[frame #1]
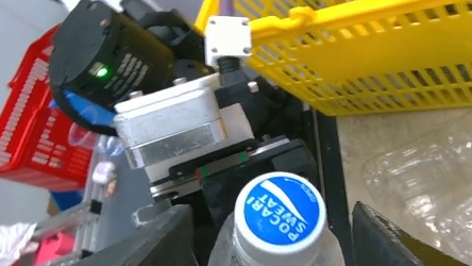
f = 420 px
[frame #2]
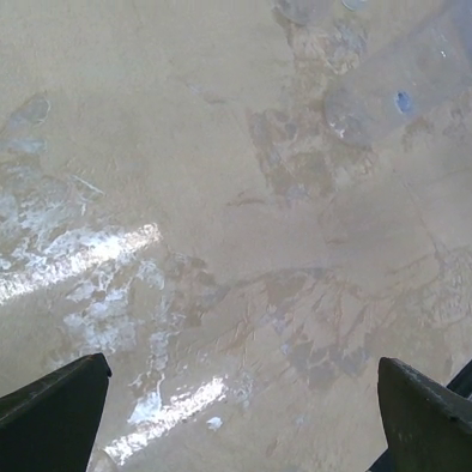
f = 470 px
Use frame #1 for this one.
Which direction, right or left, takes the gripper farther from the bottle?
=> left
